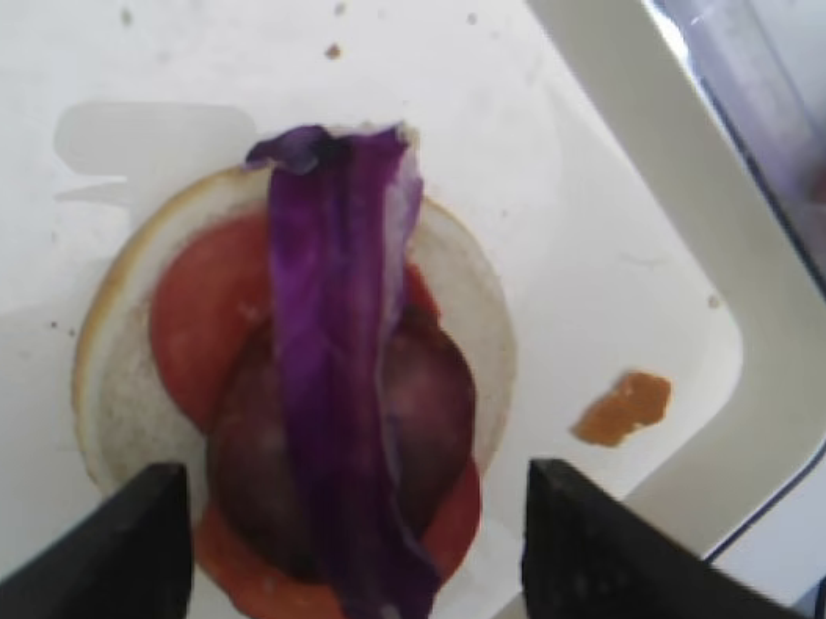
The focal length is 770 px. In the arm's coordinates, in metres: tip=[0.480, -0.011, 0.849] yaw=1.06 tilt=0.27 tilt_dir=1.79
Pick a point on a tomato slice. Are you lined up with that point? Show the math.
Tomato slice: at (298, 610)
Spot straight below the gripper: (349, 496)
Error right in the image ≈ -0.005 m
Error up in the image ≈ -0.037 m
Image right, in the arm's axes = (cos(yaw), sin(yaw)) = (cos(1.06), sin(1.06)) = (0.489, 0.872)
Image up, in the arm's axes = (-sin(yaw), cos(yaw)) = (-0.872, 0.489)
Move = error right × image right + error up × image up = -0.005 × (0.489, 0.872) + (-0.037) × (-0.872, 0.489) = (0.030, -0.022) m
New position = tip + move = (0.480, -0.011) + (0.030, -0.022) = (0.510, -0.033) m
Distance to move = √(0.030² + (-0.022)²) = 0.037 m
Lined up (within 0.02 m)? 0.037 ≥ 0.02, so no
